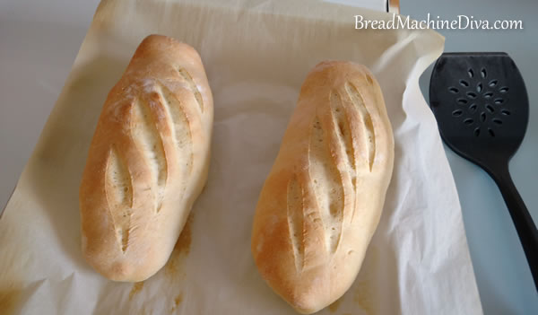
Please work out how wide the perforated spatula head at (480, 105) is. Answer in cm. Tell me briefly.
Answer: 9.6 centimeters, roughly.
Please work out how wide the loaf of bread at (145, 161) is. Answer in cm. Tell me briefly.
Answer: 10.9 centimeters, roughly.
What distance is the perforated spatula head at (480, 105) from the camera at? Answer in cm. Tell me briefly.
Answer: Maybe 54.2 centimeters.
